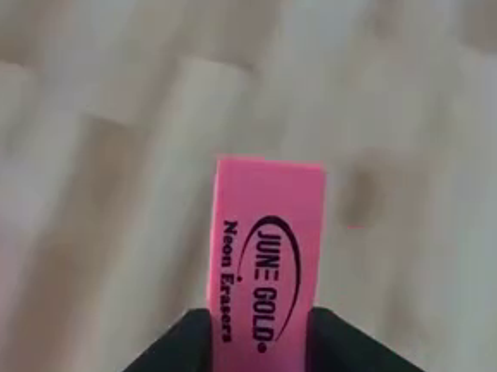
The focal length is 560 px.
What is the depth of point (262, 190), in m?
0.102
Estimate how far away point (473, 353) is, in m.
0.257
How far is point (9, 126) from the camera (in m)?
0.310
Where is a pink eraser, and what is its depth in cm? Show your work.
Position in the image: (267, 281)
Edge pixels: (207, 284), (314, 294)
Size in pixels = sqrt((314 - 207)^2 + (294 - 284)^2) = 107 px
True size ≈ 2.0 cm
Distance = focal length * true size / size in pixels = 560 * 2.0 / 107 = 10.5 cm
